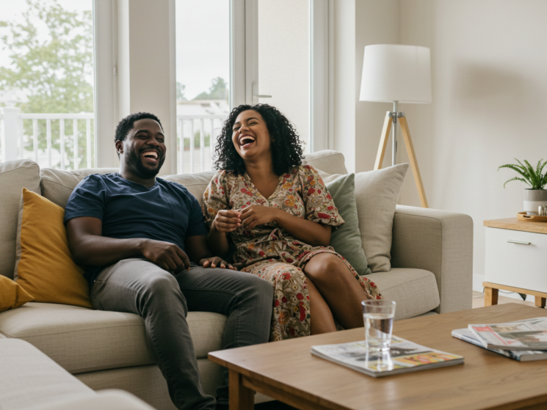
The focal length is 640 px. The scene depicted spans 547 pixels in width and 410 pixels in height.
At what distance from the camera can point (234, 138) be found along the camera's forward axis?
2.61m

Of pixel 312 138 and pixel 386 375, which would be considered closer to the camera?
pixel 386 375

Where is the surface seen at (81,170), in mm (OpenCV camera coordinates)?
(-767, -138, 2507)

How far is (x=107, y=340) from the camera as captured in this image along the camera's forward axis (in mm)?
1783

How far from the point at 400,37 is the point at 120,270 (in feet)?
10.7

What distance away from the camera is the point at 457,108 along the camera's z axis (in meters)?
4.22

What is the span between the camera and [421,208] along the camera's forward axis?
271cm

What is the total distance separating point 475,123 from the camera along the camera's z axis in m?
4.12

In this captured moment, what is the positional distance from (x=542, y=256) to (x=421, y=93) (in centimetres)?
121

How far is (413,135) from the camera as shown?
4522 millimetres

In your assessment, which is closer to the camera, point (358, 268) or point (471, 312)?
point (471, 312)

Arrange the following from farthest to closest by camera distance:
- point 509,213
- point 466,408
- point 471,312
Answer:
point 509,213
point 471,312
point 466,408

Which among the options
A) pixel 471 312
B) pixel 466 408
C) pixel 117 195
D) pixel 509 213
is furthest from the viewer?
pixel 509 213

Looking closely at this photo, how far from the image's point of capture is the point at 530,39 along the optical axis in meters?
3.80

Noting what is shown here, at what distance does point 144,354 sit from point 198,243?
0.64m

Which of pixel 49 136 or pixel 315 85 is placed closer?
pixel 49 136

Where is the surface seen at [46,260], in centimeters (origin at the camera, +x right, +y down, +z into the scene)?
(-75, 19, 209)

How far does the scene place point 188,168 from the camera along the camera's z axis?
3.95 m

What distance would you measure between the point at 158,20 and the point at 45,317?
6.74ft

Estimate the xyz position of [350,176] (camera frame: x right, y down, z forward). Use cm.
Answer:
(32, -12, 265)

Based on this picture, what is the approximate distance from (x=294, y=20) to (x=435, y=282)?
240 centimetres

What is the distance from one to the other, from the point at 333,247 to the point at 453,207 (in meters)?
2.02

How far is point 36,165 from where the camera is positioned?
7.75 ft
